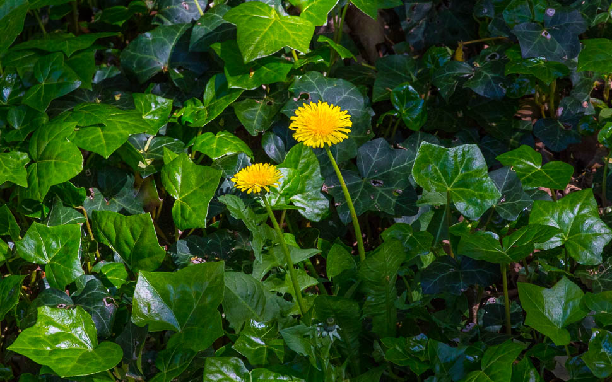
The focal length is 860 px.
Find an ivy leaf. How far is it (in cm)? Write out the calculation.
Location: (66, 343)
Edges: (22, 331), (120, 358)
Span in the image = sqrt((120 - 22)**2 + (358 - 331)**2) = 102 px
True span ~ 6.9 cm
Depth = focal length * true span / span in the image = 860 * 6.9 / 102 = 58.2 cm
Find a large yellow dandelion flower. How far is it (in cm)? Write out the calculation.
Location: (320, 124)
Edges: (289, 125), (352, 124)
Span in the image = sqrt((352 - 289)**2 + (125 - 124)**2) = 63 px
True span ~ 4.1 cm
Depth = focal length * true span / span in the image = 860 * 4.1 / 63 = 56.0 cm
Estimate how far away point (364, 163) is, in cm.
71.3
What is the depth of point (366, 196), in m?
0.700
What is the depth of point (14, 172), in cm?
66.3
